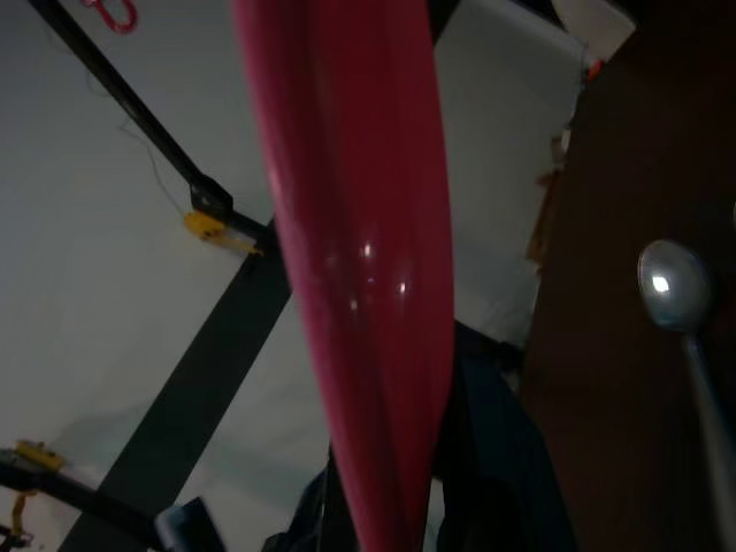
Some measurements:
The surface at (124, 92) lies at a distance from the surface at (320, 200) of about 35.9 in.
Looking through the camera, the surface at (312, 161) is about 2.5 in away.
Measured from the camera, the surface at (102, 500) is 34.1 in away.
